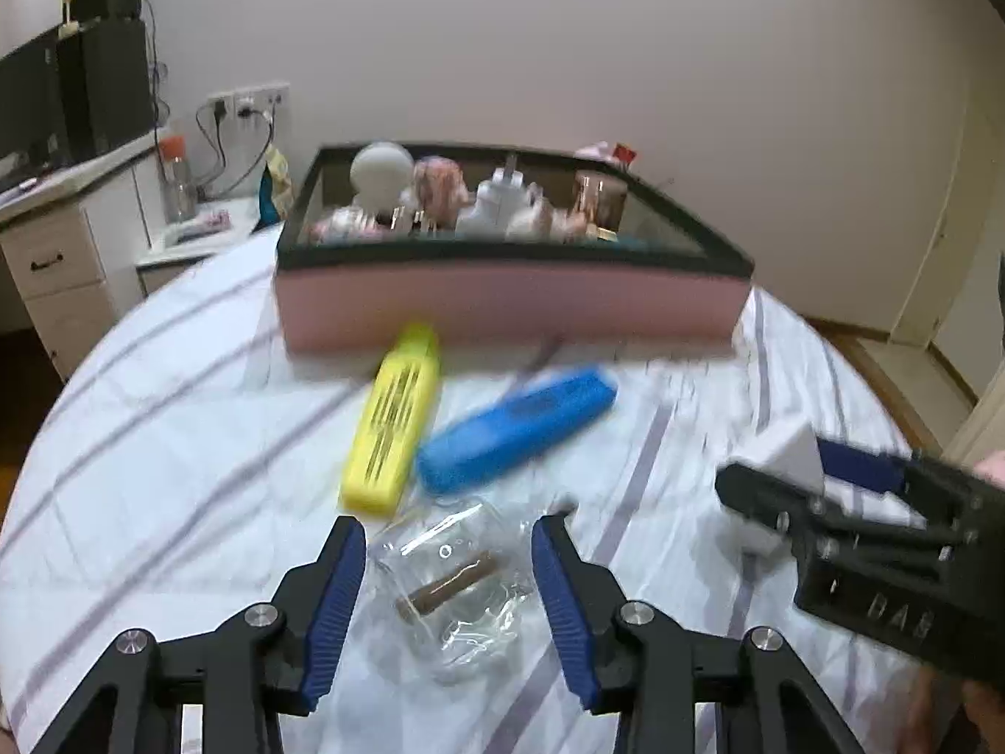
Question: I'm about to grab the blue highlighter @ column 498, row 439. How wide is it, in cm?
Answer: 2.5 centimeters

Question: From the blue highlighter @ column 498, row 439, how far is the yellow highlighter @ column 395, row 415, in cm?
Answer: 4.1 centimeters

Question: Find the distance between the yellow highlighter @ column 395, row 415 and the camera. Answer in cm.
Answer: 17.6 centimeters

